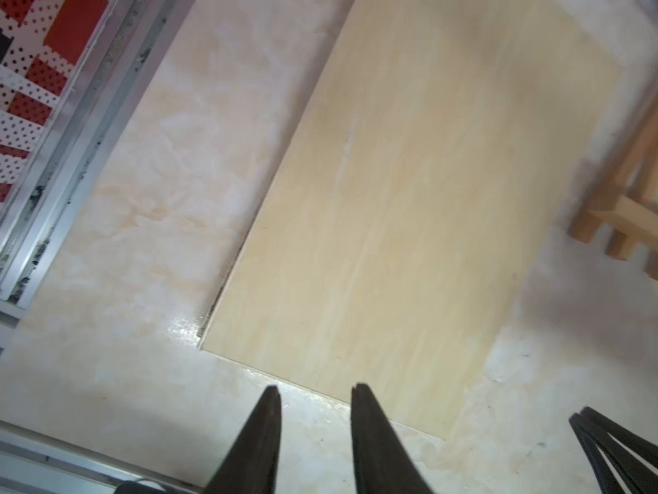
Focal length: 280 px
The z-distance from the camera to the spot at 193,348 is 27.0 cm.
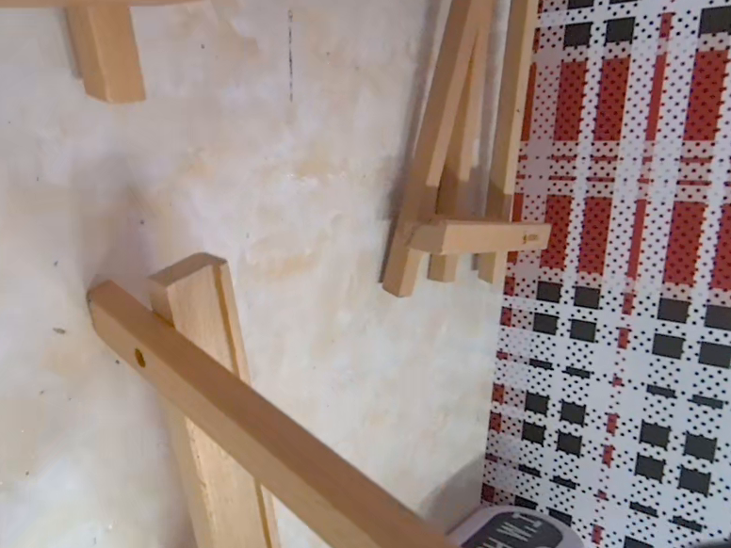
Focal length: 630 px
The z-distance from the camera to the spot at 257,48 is 31.6 cm.
